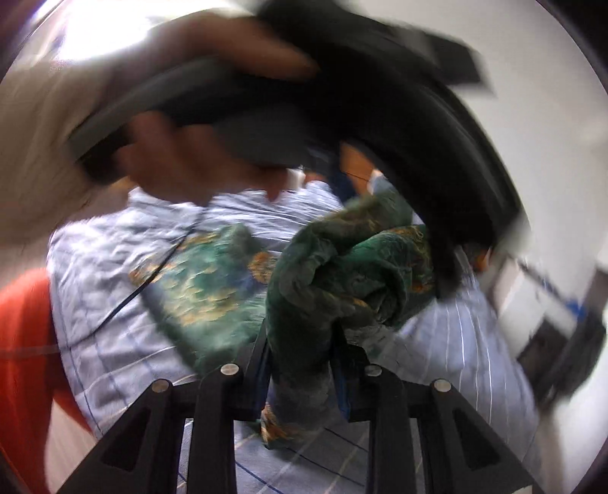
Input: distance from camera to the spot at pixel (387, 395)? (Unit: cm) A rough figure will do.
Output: 6
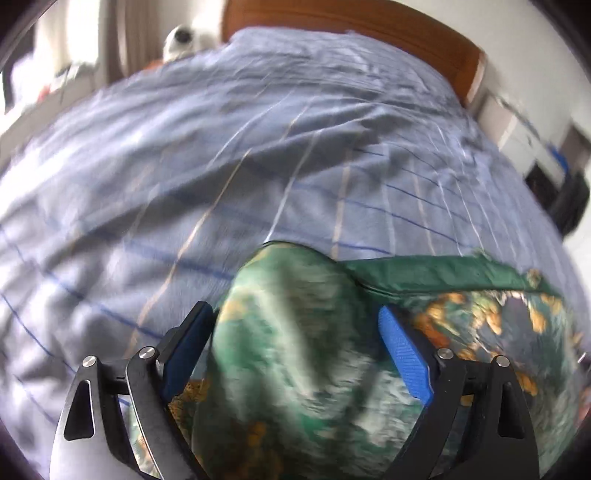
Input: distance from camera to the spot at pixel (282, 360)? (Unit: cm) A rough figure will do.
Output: 9
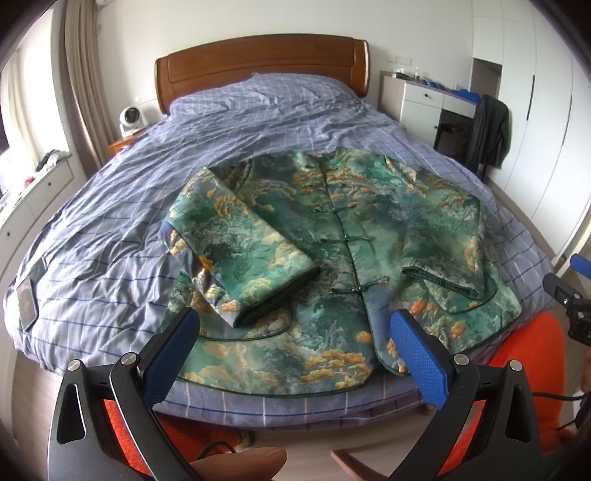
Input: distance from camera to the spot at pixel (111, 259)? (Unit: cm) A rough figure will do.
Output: 39
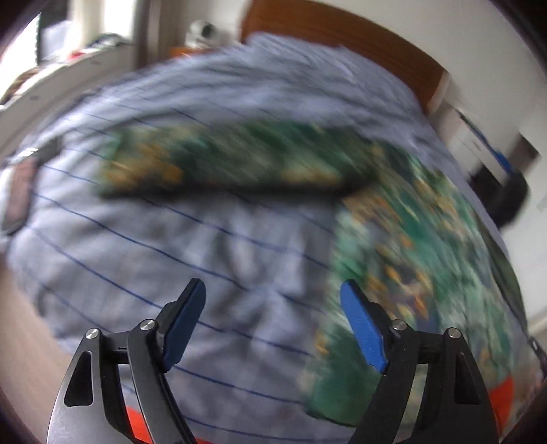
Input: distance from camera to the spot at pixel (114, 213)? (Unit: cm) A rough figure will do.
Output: 22
